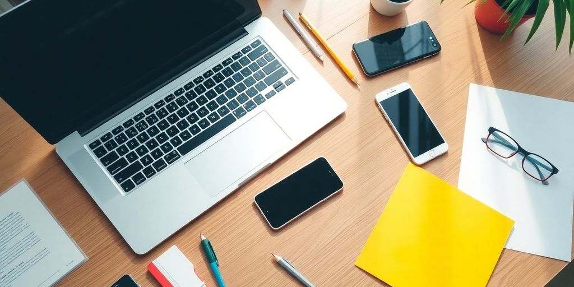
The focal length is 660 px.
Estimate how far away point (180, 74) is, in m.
1.04
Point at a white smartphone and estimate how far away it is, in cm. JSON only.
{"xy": [411, 123], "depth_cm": 103.6}
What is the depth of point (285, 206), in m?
0.98
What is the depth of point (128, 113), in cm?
101.1
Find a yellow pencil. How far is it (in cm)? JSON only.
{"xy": [329, 49], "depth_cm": 107.8}
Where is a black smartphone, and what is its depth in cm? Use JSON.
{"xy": [397, 48], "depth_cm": 108.5}
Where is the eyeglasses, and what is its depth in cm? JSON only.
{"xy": [513, 148], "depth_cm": 102.4}
